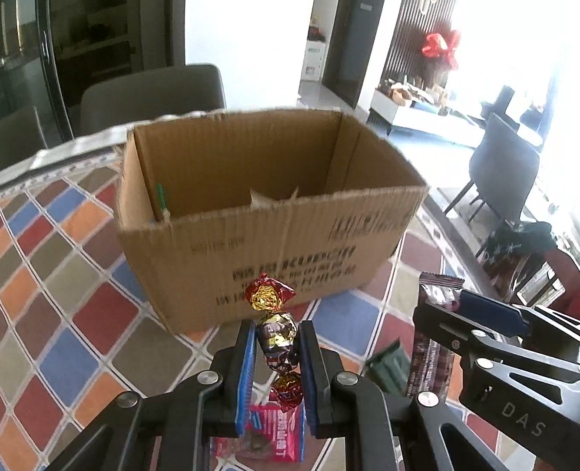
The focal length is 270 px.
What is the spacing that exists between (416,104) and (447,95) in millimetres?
570

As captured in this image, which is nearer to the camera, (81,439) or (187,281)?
(81,439)

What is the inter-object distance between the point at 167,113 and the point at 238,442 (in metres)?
0.652

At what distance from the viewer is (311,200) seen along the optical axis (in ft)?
0.508

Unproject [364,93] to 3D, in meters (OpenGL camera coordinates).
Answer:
(0.777, 1.481, -2.408)

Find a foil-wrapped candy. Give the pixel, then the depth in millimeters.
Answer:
[276, 339], 105 millimeters

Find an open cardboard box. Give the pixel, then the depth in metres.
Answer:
(267,230), 0.161 metres

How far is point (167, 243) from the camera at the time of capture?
0.449 ft

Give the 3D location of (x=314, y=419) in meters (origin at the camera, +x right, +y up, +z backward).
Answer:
(0.008, -0.052, -0.062)

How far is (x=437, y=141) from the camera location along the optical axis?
253.3 cm

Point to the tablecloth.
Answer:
[41, 313]

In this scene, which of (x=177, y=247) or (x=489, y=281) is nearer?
(x=177, y=247)

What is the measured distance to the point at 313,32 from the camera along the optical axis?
2.722 meters

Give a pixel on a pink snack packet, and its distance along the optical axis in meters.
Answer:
(267, 434), 0.175 meters

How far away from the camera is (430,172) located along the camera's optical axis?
2.028m

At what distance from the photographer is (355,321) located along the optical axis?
0.903ft

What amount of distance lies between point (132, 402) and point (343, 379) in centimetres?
6.4

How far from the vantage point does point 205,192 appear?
0.291 meters

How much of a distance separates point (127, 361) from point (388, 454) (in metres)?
0.255

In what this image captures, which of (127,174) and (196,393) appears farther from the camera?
(127,174)

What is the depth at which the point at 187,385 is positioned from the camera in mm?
66
